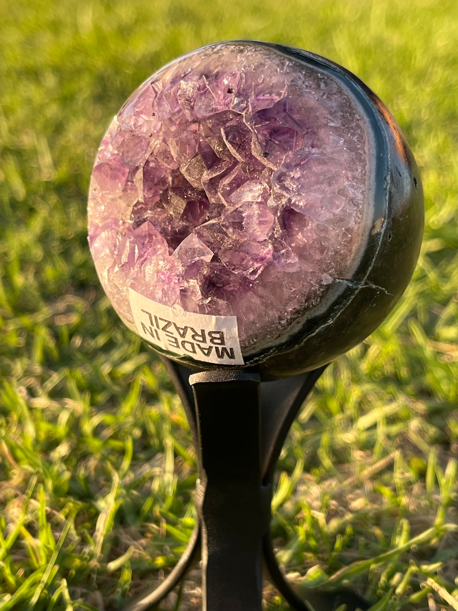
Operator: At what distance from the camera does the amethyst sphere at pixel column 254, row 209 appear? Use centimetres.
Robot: The distance between the lens and the amethyst sphere at pixel column 254, row 209 is 18.0 cm.
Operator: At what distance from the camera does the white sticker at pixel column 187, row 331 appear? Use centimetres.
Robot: The distance between the lens and the white sticker at pixel column 187, row 331 is 18.6 cm.
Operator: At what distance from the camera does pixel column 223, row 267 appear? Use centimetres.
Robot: The distance between the lens and pixel column 223, row 267 is 18.3 cm.
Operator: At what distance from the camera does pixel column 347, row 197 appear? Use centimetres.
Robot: The distance between the lens and pixel column 347, row 197 is 17.9 cm.
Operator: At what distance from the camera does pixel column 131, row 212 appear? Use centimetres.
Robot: The distance between the lens and pixel column 131, row 212 is 19.3 cm.
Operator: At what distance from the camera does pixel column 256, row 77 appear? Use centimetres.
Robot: The distance between the lens and pixel column 256, row 77 is 18.4 cm.
